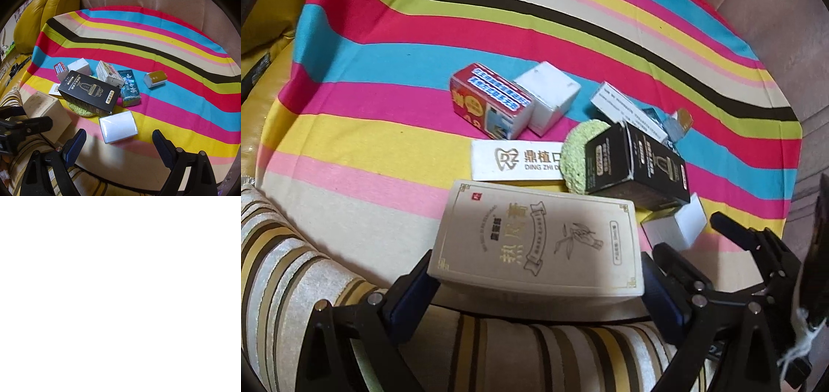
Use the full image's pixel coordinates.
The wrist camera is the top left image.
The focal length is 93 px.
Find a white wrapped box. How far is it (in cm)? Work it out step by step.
Location: (118, 126)
Opposite edges: (101, 131), (135, 123)
Size in pixels = sqrt((135 - 101)^2 + (131 - 123)^2) = 35 px
Actual size: about 4.3 cm
Distance from the camera = focal length * actual size / size in pixels = 93 * 4.3 / 35 = 11.4 cm
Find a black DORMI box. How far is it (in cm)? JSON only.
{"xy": [89, 92], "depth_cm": 11.2}
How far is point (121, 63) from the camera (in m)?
0.22
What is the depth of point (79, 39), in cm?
30.6
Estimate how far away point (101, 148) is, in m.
0.13
